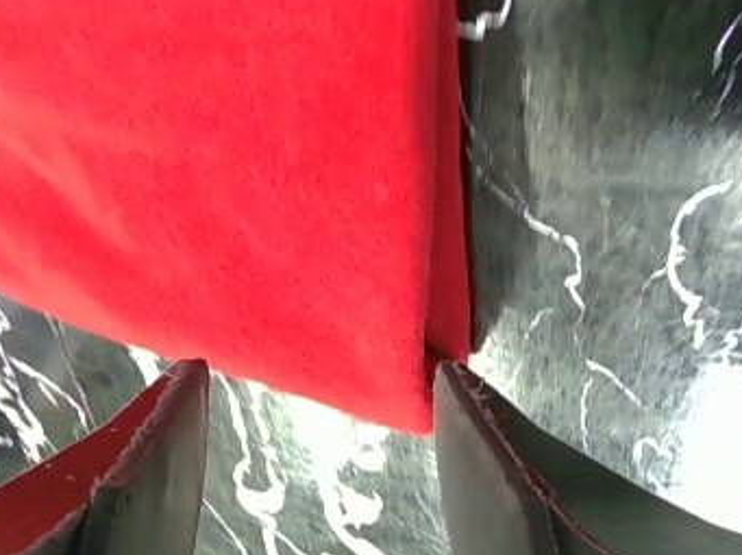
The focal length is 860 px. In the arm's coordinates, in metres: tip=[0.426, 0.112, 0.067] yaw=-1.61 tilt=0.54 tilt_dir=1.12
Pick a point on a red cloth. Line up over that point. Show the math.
Red cloth: pixel (75, 14)
Where the gripper would land: (423, 235)
Error right in the picture ≈ -0.081 m
Error up in the picture ≈ 0.036 m
Picture right, in the arm's axes = (cos(yaw), sin(yaw)) = (cos(-1.61), sin(-1.61)) = (-0.039, -0.999)
Picture up, in the arm's axes = (-sin(yaw), cos(yaw)) = (0.999, -0.039)
Move = error right × picture right + error up × picture up = -0.081 × (-0.039, -0.999) + 0.036 × (0.999, -0.039) = (0.039, 0.080) m
Target = tip + move = (0.426, 0.112) + (0.039, 0.080) = (0.465, 0.192) m
Length of the move = √(0.039² + 0.080²) = 0.089 m
Lined up to begin with (within 0.02 m)? 0.089 ≥ 0.02, so no
